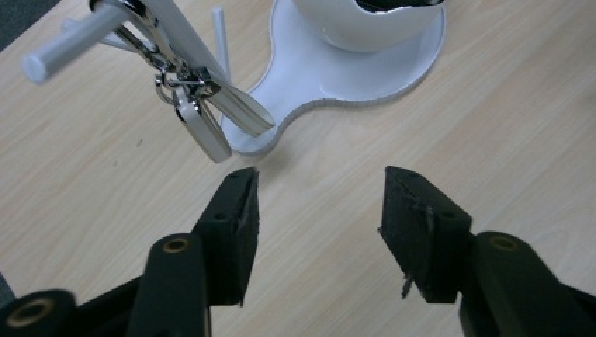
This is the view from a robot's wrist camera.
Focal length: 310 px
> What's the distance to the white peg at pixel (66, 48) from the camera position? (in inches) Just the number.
3
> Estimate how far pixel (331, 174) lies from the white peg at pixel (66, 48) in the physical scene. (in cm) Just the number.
22
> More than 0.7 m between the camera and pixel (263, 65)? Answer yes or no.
No
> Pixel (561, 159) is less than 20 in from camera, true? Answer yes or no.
Yes
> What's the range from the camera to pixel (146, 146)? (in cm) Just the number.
31
